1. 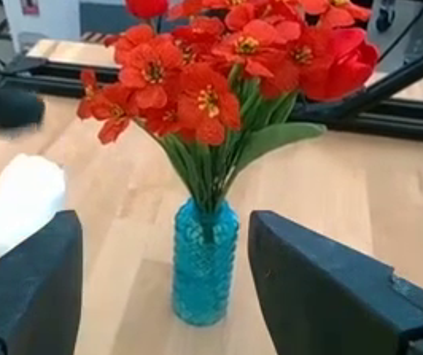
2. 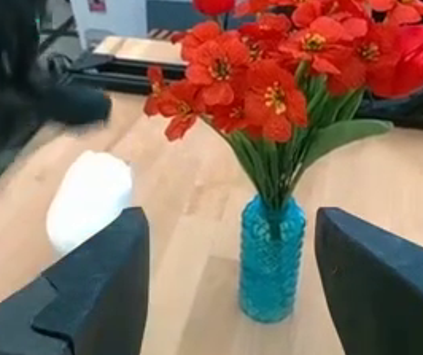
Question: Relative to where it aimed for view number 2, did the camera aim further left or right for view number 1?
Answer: right

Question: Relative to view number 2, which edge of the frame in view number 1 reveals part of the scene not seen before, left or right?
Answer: right

